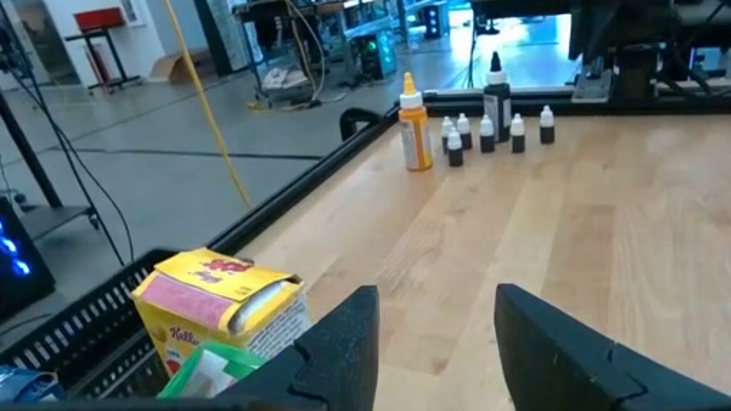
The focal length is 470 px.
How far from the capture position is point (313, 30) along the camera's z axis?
461.1 centimetres

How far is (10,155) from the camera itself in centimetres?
373.8

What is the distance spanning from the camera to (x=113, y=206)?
2947 mm

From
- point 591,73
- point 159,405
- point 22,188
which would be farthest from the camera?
point 22,188

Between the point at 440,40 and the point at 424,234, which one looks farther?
the point at 440,40

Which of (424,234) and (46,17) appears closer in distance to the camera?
(424,234)

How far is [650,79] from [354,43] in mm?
4555

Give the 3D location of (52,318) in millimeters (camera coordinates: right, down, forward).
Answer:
(-219, 80, 332)

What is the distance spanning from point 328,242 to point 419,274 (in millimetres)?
114

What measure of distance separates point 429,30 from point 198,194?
348.1 cm

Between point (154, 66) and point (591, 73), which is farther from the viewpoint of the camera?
point (154, 66)

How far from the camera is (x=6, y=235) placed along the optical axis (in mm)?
2074

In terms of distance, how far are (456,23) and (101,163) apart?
3930 mm

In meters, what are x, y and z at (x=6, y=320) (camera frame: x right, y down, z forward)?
(-1.541, 0.495, 2.049)

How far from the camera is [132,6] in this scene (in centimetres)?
555.0

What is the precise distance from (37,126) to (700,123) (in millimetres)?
4939

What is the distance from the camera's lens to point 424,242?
440 mm

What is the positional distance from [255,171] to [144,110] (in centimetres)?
277.8

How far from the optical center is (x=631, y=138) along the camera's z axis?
22.66 inches

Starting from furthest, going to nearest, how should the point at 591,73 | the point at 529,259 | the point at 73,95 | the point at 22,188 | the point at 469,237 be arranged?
the point at 73,95 > the point at 22,188 > the point at 591,73 > the point at 469,237 > the point at 529,259

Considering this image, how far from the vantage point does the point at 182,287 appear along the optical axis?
20.7 centimetres

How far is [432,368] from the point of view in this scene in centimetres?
30.0

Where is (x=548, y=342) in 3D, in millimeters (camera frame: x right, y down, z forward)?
(30, 23, 74)
